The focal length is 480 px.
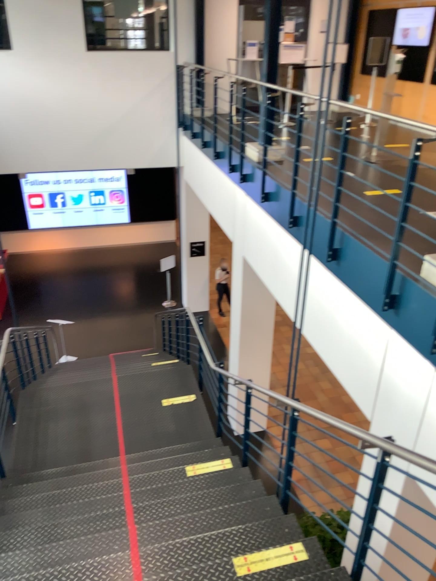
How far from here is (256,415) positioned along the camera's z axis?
381 cm

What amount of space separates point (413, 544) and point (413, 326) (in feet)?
6.68

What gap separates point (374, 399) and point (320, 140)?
2150 mm

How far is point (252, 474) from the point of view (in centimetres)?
388

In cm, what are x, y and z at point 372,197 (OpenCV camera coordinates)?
(109, -61, 336)

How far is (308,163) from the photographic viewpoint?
14.2ft

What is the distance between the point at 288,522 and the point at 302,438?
1.72 ft

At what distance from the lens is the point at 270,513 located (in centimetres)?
314

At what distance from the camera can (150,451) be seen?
4.60 metres

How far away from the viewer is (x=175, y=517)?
3225mm

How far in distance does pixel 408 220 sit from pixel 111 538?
109 inches

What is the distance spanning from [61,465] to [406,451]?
311 cm

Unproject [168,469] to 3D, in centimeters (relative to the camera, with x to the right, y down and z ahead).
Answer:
(-42, 159, 411)

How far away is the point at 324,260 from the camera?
4207 mm

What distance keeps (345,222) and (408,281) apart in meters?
0.79

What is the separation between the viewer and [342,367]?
4316 millimetres

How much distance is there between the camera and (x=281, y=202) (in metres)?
4.98

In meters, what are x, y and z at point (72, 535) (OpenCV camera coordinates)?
(-0.96, 1.67, 3.18)
